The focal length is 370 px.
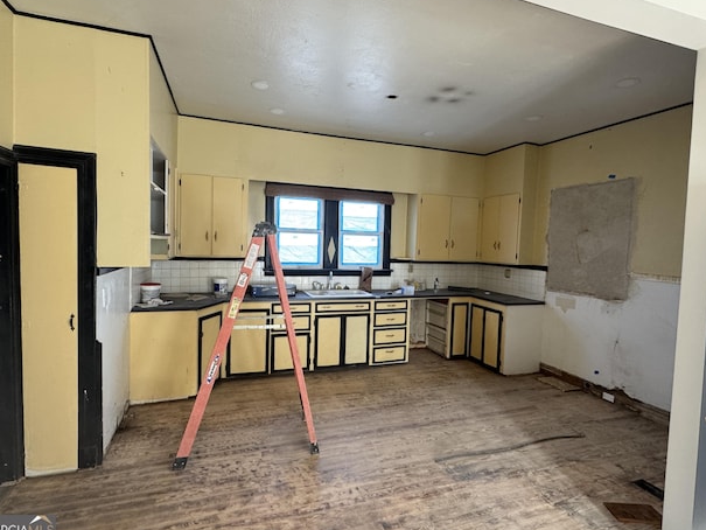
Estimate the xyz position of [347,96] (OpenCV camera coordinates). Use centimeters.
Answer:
(-5, -146, 317)

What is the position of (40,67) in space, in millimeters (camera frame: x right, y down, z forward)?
(-1755, -1110, 2022)

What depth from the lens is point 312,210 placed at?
15.1ft

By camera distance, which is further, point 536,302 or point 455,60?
point 536,302

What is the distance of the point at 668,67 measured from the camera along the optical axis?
2501mm

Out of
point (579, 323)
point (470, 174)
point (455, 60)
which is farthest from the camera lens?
point (470, 174)

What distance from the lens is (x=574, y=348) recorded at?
4.07 metres

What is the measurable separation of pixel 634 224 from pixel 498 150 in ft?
6.09

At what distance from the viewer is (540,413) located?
10.9ft

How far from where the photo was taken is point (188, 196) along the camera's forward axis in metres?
3.79

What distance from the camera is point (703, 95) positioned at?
179 centimetres

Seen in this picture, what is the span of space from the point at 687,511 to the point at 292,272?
12.3 feet

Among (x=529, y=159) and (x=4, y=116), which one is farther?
(x=529, y=159)

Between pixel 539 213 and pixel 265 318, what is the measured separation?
3431 mm

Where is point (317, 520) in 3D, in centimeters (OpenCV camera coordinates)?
(-19, 135, 195)

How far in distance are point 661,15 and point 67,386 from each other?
3.52 metres

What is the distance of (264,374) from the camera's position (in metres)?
3.93

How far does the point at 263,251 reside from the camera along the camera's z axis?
172 inches

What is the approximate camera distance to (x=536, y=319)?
4407 mm

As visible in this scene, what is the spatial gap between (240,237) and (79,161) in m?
1.94

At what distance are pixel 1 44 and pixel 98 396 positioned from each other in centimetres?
201

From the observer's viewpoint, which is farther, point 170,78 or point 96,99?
point 170,78

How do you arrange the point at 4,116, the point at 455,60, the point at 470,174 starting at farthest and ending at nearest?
the point at 470,174
the point at 455,60
the point at 4,116
